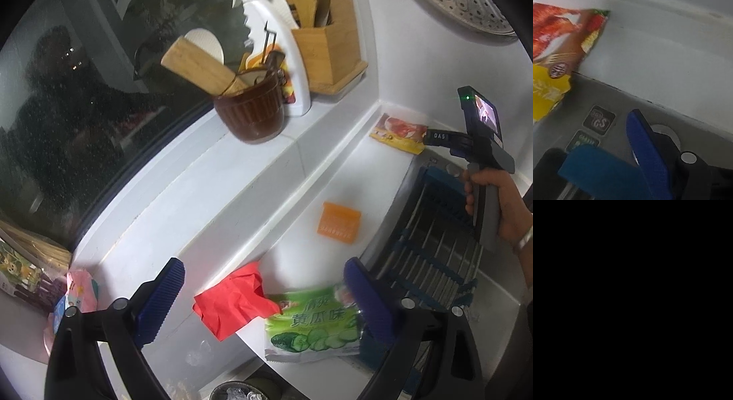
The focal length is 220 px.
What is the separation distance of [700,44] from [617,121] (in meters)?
0.103

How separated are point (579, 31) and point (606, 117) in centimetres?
9.0

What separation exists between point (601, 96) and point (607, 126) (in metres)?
0.029

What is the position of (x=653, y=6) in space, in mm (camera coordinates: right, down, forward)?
(22, -82, 189)

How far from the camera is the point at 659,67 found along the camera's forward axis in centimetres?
20.1

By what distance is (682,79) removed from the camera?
196mm

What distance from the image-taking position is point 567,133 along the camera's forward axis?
0.583ft

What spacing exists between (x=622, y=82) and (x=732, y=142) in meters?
0.112

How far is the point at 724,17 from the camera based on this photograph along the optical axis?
175 millimetres

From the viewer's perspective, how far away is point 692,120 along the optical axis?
0.599 feet

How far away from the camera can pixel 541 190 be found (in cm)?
16.3

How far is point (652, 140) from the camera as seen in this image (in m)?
0.097

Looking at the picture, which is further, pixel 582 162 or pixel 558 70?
pixel 558 70

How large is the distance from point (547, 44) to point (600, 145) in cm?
11.2

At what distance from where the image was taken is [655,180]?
0.282 ft

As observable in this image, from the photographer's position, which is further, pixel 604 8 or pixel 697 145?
pixel 604 8

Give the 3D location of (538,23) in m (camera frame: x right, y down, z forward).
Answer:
(-0.101, -0.084, 0.217)

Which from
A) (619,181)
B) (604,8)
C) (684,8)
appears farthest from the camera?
(604,8)

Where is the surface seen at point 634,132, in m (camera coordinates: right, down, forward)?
(0.001, 0.016, 0.110)

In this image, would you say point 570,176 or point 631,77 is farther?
point 631,77

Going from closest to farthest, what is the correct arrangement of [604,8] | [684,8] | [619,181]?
1. [619,181]
2. [684,8]
3. [604,8]

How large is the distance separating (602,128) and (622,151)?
25 mm

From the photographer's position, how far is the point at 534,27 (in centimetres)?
21.5
